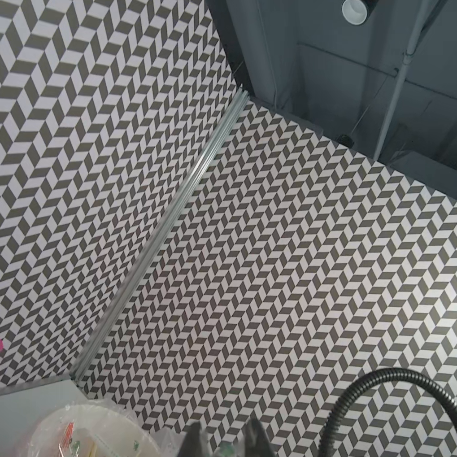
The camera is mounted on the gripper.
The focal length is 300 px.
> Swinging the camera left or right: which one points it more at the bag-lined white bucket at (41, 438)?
left
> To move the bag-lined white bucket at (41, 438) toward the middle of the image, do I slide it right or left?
right
